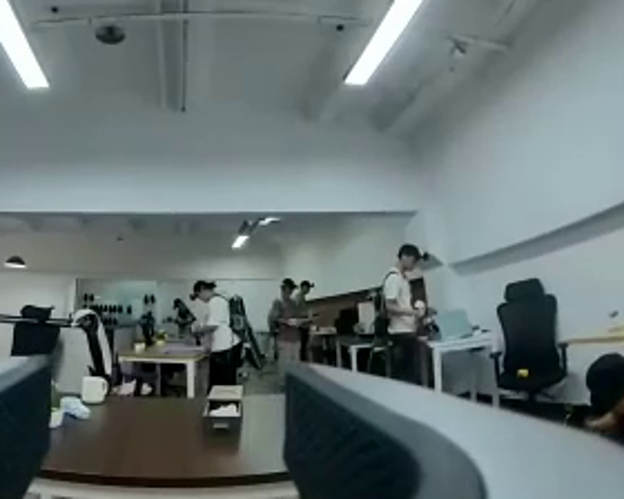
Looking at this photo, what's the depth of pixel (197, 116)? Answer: Around 3.40 meters.
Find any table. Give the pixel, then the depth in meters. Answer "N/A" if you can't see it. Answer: (130, 451), 0.72 meters
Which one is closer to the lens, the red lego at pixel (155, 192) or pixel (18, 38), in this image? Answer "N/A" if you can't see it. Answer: N/A
